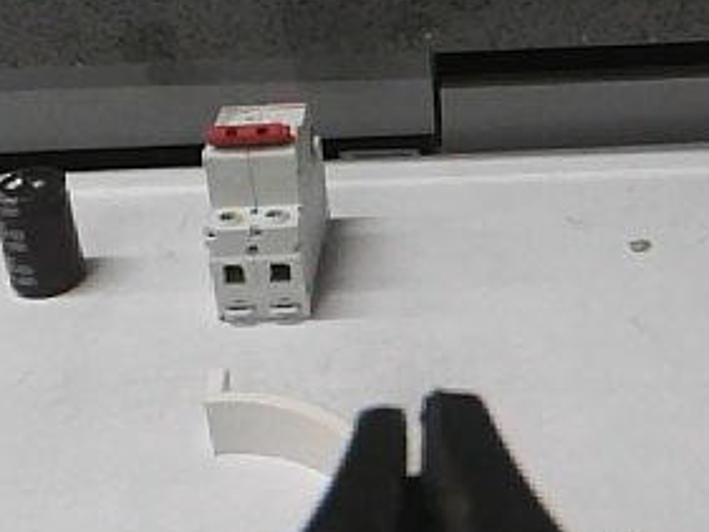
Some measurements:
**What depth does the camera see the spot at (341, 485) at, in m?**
Approx. 0.098 meters

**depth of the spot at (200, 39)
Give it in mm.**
Approx. 545 millimeters

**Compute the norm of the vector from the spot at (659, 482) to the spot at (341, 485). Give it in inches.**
Approx. 12.2 inches

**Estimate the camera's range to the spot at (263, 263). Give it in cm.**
Approx. 46.9 centimeters

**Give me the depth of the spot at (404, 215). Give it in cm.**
Approx. 54.2 centimeters

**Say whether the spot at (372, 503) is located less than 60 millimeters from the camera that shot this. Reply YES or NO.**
NO

